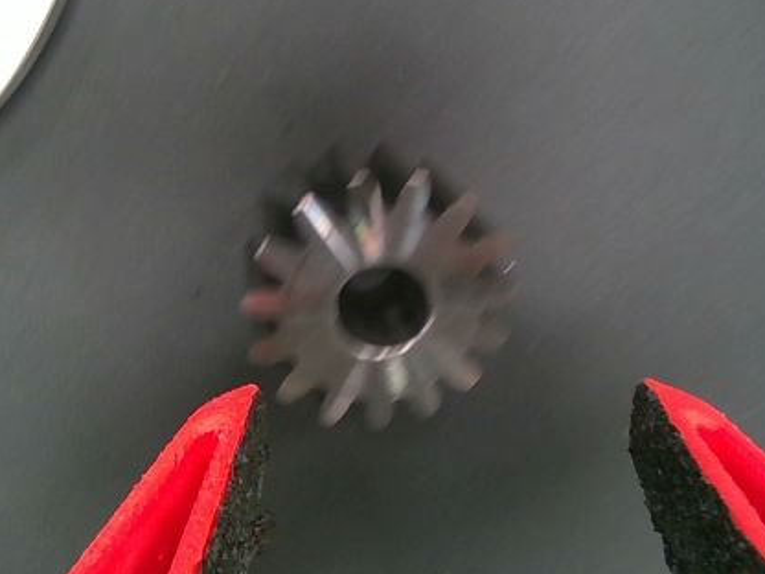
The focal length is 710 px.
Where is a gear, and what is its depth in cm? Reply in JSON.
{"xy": [405, 335], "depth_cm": 11.3}
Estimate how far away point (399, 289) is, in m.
0.115
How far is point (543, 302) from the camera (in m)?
0.141
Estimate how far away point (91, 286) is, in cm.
12.3
